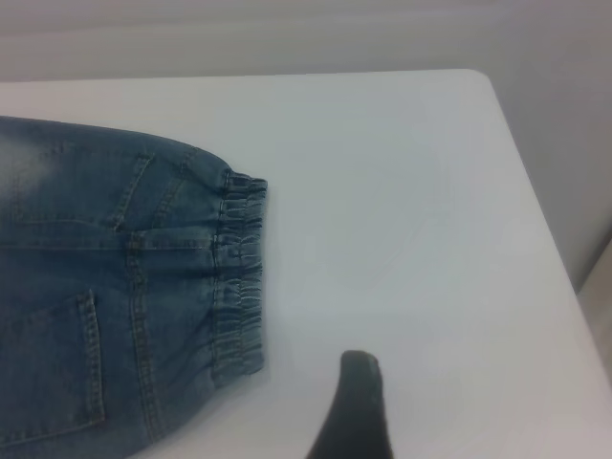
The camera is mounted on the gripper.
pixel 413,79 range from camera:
73.0 centimetres.
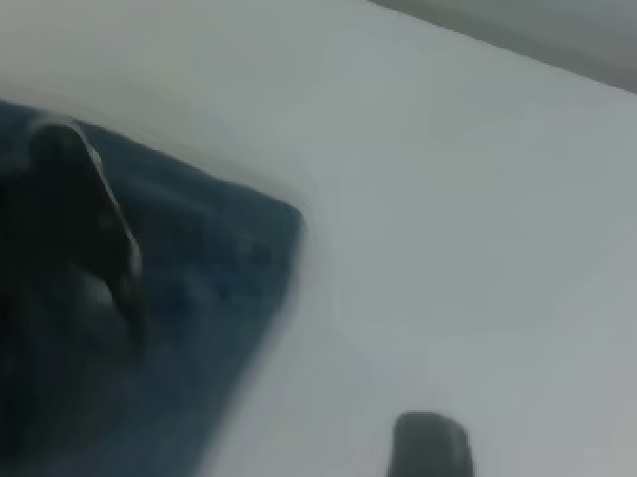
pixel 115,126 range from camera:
66.4 centimetres.
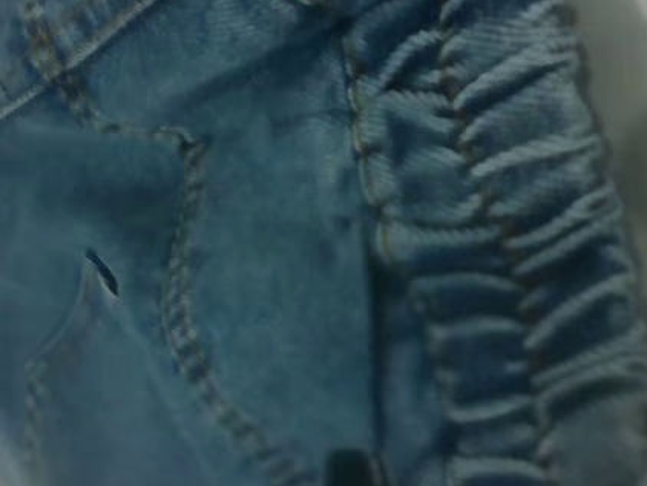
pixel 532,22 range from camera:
15.4 centimetres.
